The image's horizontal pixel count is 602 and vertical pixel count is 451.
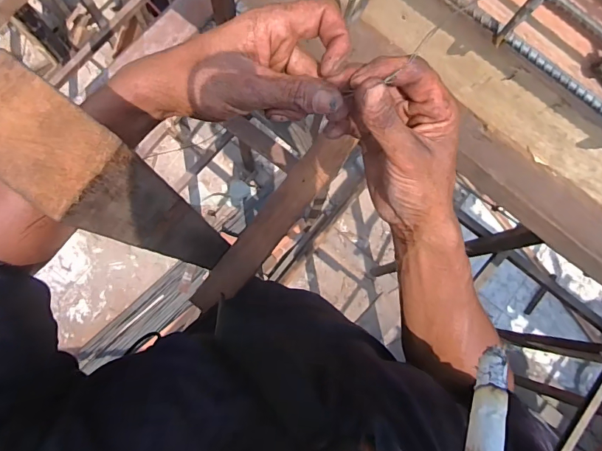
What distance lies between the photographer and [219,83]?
269 millimetres

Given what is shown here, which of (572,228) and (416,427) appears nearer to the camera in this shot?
(416,427)

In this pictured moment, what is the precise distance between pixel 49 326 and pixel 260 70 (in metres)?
0.27

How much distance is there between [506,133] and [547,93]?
103 millimetres

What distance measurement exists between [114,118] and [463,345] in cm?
35.3

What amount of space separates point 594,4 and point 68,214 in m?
0.56

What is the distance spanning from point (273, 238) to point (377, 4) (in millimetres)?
332

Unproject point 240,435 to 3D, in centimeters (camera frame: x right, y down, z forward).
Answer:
(-3.2, 11.0, 21.9)

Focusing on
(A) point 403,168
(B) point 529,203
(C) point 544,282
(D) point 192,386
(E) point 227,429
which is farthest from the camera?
(C) point 544,282

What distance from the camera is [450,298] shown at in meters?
0.37

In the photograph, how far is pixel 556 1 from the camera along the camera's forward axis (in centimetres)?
44.4

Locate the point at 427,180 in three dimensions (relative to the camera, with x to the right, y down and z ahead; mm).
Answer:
(88, -32, 293)

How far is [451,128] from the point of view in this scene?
0.30 m

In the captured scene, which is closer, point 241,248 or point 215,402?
point 215,402

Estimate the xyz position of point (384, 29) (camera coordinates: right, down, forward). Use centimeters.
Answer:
(11.1, -26.0, 55.6)

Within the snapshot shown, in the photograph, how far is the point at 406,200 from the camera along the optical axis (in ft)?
0.99

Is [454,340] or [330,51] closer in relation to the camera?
[330,51]

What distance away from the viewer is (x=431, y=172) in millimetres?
293

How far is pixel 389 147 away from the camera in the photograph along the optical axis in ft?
0.93

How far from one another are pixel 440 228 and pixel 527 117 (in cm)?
30.0

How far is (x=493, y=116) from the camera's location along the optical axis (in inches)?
22.16

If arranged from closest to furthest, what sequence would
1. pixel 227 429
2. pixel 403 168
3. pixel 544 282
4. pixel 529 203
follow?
pixel 227 429, pixel 403 168, pixel 529 203, pixel 544 282

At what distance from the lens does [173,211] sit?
30.0cm
